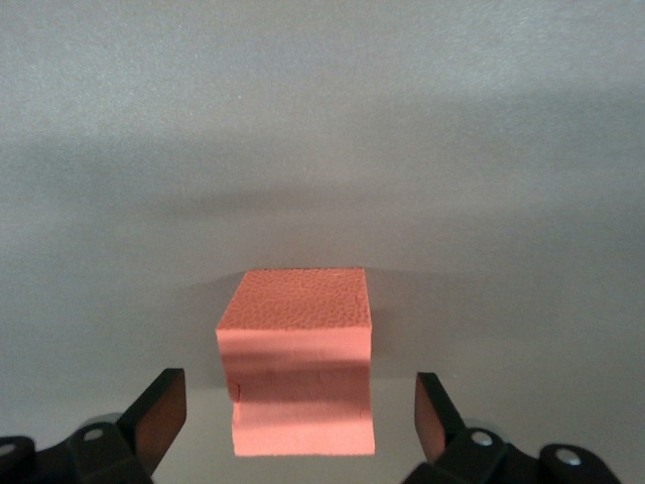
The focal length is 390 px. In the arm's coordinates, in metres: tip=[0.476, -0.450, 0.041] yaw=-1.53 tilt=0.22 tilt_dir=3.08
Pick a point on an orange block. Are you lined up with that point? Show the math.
Orange block: pixel (298, 363)
Going straight down, the gripper lands at: (301, 394)
Gap right in the picture ~ 0.001 m
Gap up in the picture ~ 0.023 m
Picture right, in the arm's axes = (cos(yaw), sin(yaw)) = (cos(-1.53), sin(-1.53)) = (0.041, -0.999)
Picture up, in the arm's axes = (-sin(yaw), cos(yaw)) = (0.999, 0.041)
Move = gap right * picture right + gap up * picture up = 0.001 * (0.041, -0.999) + 0.023 * (0.999, 0.041) = (0.023, 0.000) m
Goal = tip + move = (0.476, -0.450) + (0.023, 0.000) = (0.499, -0.450) m
Length of the move = sqrt(0.023**2 + 0.000**2) = 0.023 m
Lined up (within 0.02 m)? 0.023 >= 0.02, so no
